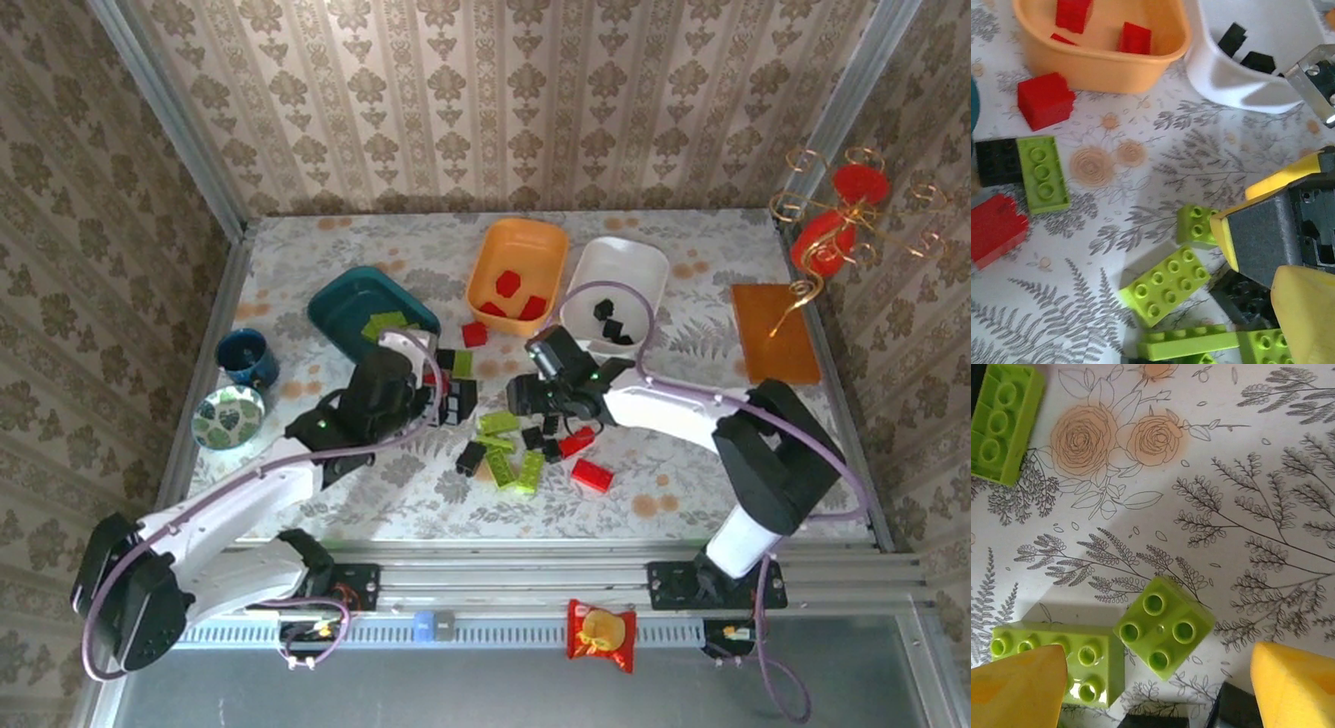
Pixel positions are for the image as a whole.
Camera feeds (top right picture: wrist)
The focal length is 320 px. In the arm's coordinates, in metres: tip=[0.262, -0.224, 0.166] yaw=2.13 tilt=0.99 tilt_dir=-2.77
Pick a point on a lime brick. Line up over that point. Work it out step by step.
Lime brick: pixel (1167, 277)
Where the gripper would land: (1056, 321)
Error right in the image ≈ 0.079 m
Error up in the image ≈ 0.030 m
Image right, in the arm's axes = (cos(yaw), sin(yaw)) = (cos(2.13), sin(2.13)) = (-0.531, 0.848)
Image up, in the arm's axes = (-sin(yaw), cos(yaw)) = (-0.848, -0.531)
Move = error right * image right + error up * image up = 0.079 * (-0.531, 0.848) + 0.030 * (-0.848, -0.531) = (-0.067, 0.051) m
Goal = tip + move = (0.262, -0.224) + (-0.067, 0.051) = (0.195, -0.173) m
Distance to move = sqrt((-0.067)^2 + 0.051^2) = 0.084 m
Already lined up (within 0.02 m)? 0.084 >= 0.02, so no
